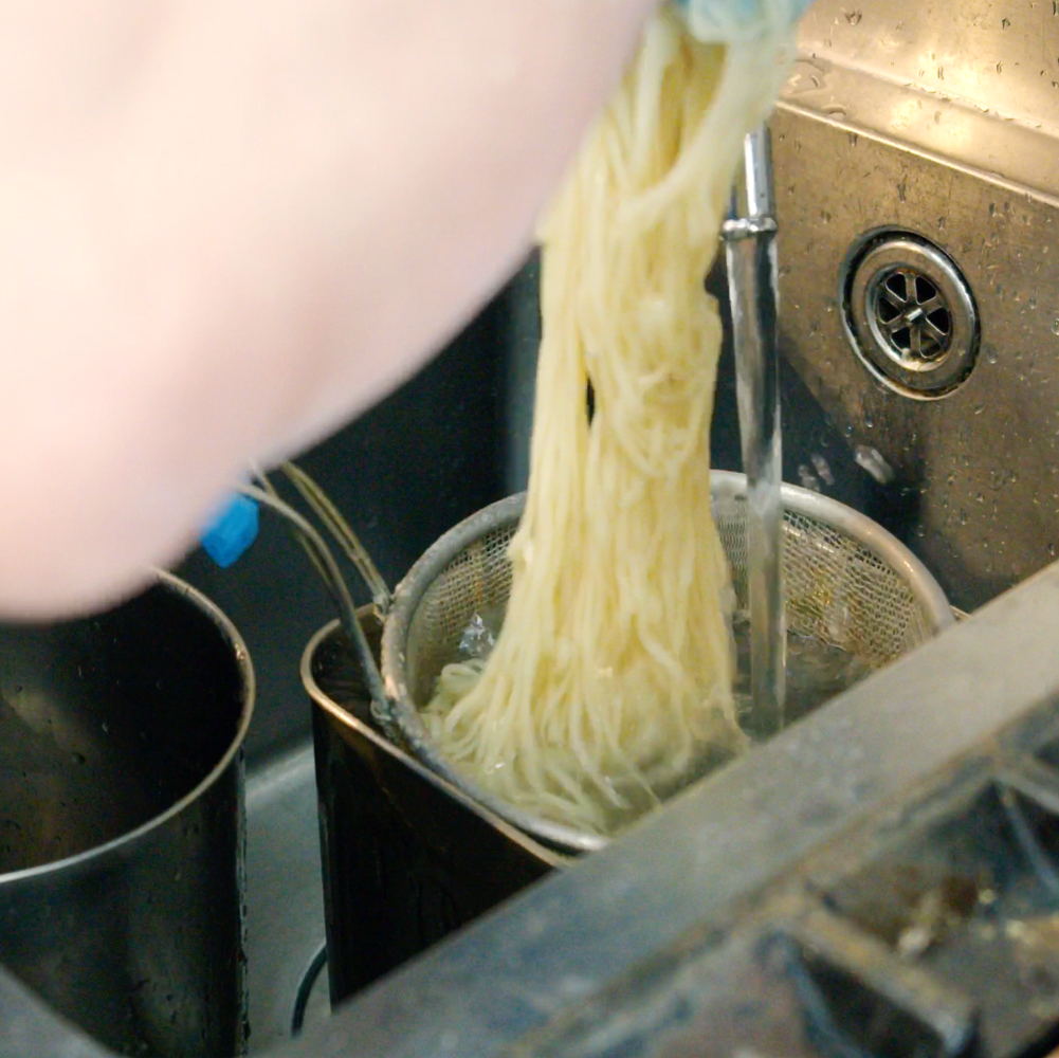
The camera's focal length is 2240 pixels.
> distance camera the metal pot at x=394, y=831
(in m)
The metal pot at x=394, y=831 sits 0.858 metres from the camera.
> distance camera the metal mesh strainer
(in m)
The metal mesh strainer sits 0.999 metres from the camera.
> distance camera the bundle of noodles
(in m)
The bundle of noodles sits 0.868 metres from the camera.
> distance camera the drain strainer cover
(in m)
The drain strainer cover sits 0.961 metres from the camera.
> distance camera the spot at pixel x=277, y=717
(in m)
The spot at pixel x=277, y=717 sits 1.163 metres from the camera.
> distance camera the spot at pixel x=355, y=809
(in m)
The spot at pixel x=355, y=809 sits 0.883 metres from the camera.
> Find the distance between the spot at pixel x=815, y=655 and the camera. (in m)
Measured from the camera, the spot at pixel x=815, y=655 is 1.000 metres away.
